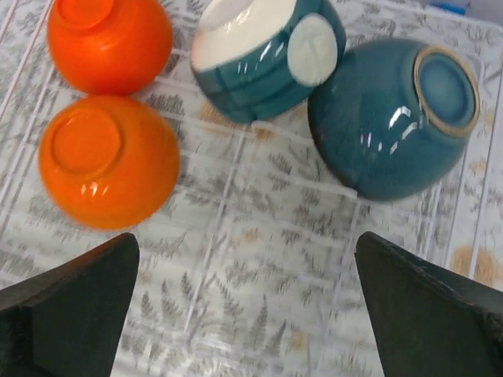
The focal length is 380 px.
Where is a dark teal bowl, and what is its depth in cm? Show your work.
Position in the image: (394, 106)
Edges: (341, 181), (447, 50)
Size in pixels = √((447 − 341)² + (181 − 50)²) = 169 px
Actual size ≈ 10.8 cm
Depth = focal length × actual size / size in pixels = 380 × 10.8 / 169 = 24.3 cm
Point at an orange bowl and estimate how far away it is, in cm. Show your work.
Position in the image: (108, 146)
Edges: (39, 162), (179, 162)
Size in pixels = 179 − 39 = 140 px
Actual size ≈ 10.4 cm
Depth = focal length × actual size / size in pixels = 380 × 10.4 / 140 = 28.2 cm
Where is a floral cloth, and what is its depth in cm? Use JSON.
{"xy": [248, 330], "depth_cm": 32.4}
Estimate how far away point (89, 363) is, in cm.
10.5
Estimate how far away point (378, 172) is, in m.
0.249
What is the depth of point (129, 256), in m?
0.139
